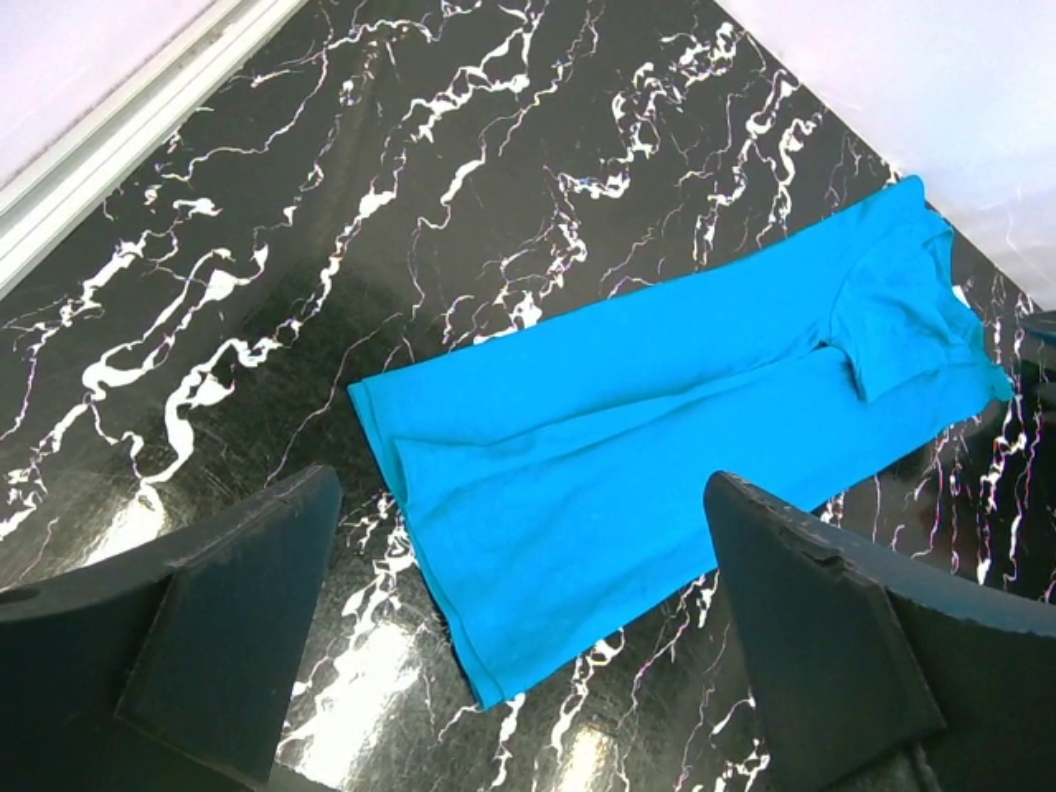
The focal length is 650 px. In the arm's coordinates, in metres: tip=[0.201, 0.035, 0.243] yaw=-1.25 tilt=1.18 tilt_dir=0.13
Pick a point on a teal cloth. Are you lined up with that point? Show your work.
Teal cloth: pixel (548, 454)
Spot straight below the gripper: (351, 540)
Offset right in the picture ≈ 0.119 m
Offset up in the picture ≈ 0.058 m
Picture right, in the arm's axes = (cos(yaw), sin(yaw)) = (cos(-1.25), sin(-1.25)) = (0.315, -0.949)
Picture up, in the arm's axes = (-sin(yaw), cos(yaw)) = (0.949, 0.315)
Move = offset right × picture right + offset up × picture up = 0.119 × (0.315, -0.949) + 0.058 × (0.949, 0.315) = (0.093, -0.095) m
New position = tip + move = (0.201, 0.035) + (0.093, -0.095) = (0.294, -0.060) m
Length of the move = √(0.093² + (-0.095)²) = 0.133 m
Lined up (within 0.02 m)? 0.133 ≥ 0.02, so no
